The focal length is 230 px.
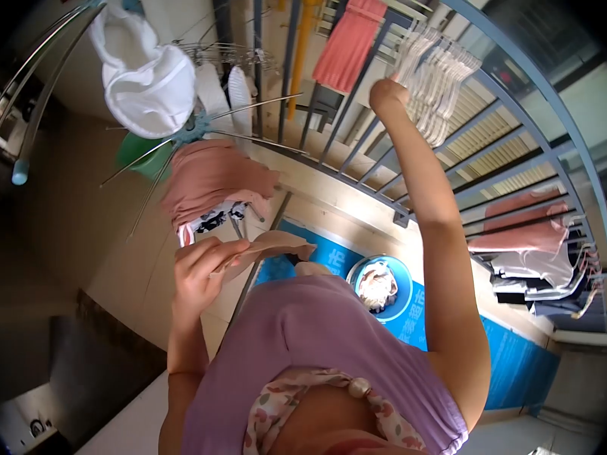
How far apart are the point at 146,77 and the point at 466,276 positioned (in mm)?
505

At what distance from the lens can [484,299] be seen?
4.817 ft

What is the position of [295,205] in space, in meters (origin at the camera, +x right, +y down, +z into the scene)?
(-0.047, -0.135, 1.419)

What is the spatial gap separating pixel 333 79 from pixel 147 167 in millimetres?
1099

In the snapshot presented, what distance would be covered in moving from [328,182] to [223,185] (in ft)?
2.988

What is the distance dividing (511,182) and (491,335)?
6.123ft

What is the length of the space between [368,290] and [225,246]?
1020mm

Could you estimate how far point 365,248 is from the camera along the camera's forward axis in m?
1.432

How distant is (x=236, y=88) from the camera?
55.2 centimetres

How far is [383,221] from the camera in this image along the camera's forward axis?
4.606ft

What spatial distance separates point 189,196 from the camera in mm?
510

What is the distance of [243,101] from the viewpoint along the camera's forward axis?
1.980 ft

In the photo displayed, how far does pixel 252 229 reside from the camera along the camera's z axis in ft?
4.517

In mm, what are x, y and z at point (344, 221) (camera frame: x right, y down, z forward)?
(251, -40, 1427)

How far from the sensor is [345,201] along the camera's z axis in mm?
1372

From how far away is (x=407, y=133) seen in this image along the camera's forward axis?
31.6 cm

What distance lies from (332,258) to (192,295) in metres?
1.208

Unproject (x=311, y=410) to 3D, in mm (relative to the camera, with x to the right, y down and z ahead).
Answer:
(7, 154, 153)
